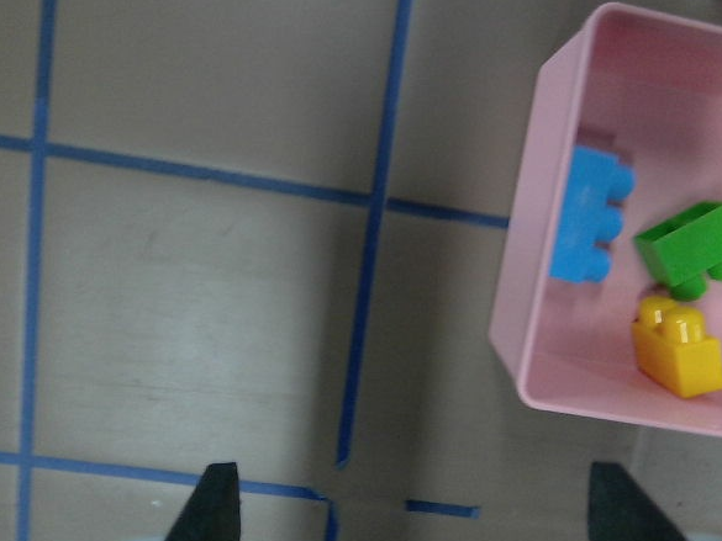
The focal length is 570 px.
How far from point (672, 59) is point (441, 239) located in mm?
197

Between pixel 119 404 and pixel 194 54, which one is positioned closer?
pixel 194 54

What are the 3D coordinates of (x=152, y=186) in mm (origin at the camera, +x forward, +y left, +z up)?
(422, 152, 61)

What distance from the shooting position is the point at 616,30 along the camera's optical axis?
1.126 ft

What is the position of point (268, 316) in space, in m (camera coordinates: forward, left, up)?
(0.440, 0.071, -0.035)

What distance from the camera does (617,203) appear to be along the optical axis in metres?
0.435

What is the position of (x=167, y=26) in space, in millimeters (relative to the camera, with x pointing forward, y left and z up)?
(405, 137, 172)

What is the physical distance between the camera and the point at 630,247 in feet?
1.447

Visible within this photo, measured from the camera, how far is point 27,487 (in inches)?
17.86

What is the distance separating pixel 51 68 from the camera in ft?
1.333

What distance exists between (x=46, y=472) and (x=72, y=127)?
0.874 feet

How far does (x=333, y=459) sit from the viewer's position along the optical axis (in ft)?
1.508

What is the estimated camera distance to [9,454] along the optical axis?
0.449 m

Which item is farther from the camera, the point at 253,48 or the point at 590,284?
the point at 590,284

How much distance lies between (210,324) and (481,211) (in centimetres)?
22.4

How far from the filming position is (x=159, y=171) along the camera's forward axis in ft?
1.378

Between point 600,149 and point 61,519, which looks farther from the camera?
point 61,519

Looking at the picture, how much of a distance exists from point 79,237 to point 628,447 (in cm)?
46.3

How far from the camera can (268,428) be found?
453 mm

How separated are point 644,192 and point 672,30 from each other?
0.447ft

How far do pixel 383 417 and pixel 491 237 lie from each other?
16.6 centimetres
